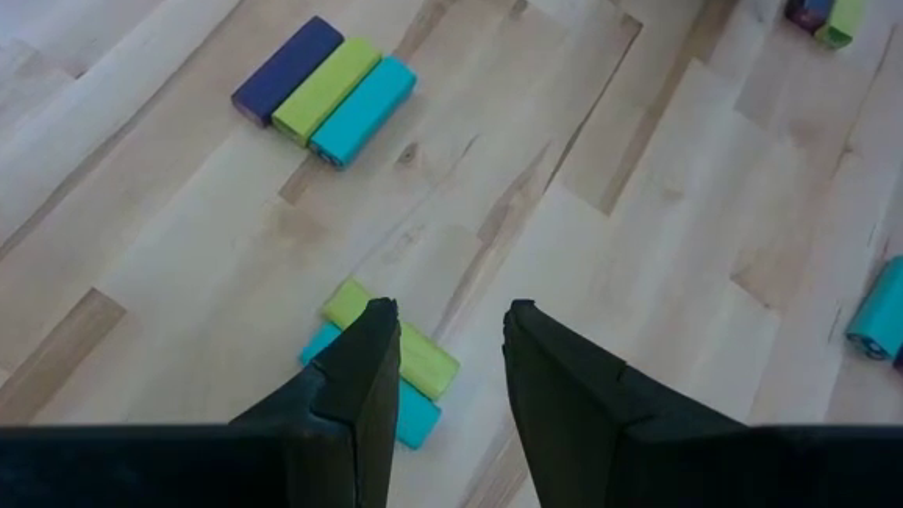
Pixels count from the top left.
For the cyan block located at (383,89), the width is 0.026 m.
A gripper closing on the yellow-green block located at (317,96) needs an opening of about 0.024 m.
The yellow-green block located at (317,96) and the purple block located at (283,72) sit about 0.025 m from each other.
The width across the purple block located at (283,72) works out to 0.024 m.
